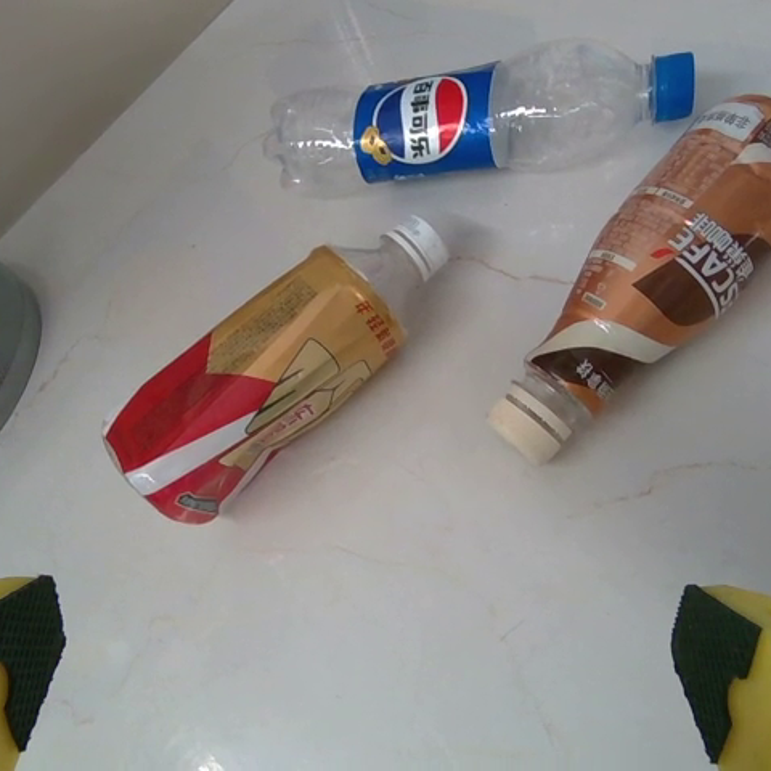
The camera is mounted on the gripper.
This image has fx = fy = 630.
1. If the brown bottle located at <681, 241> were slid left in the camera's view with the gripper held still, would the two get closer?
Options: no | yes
yes
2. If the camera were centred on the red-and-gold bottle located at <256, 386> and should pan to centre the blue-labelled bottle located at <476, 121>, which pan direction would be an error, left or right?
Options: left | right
left
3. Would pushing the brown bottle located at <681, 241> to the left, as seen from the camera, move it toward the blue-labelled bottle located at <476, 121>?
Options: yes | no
yes
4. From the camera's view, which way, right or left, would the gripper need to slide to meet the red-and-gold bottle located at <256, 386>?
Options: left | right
left
